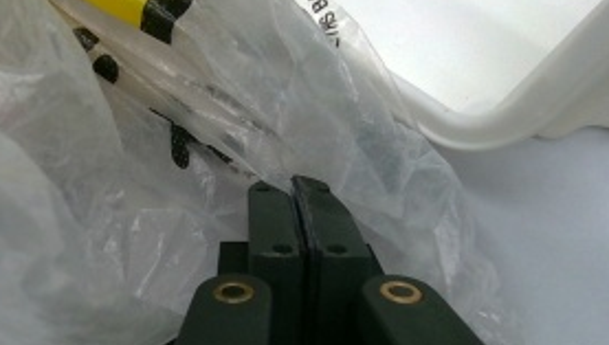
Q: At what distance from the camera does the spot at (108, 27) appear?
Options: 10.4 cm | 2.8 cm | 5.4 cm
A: 10.4 cm
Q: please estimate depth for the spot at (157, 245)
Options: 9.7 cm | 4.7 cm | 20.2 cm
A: 9.7 cm
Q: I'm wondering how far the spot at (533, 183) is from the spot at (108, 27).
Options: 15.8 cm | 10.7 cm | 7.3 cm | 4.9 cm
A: 10.7 cm
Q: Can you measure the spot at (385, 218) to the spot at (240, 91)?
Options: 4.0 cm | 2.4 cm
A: 4.0 cm
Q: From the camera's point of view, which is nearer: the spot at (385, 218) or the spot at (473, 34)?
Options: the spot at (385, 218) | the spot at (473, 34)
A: the spot at (385, 218)
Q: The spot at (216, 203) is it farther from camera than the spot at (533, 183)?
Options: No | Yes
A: No
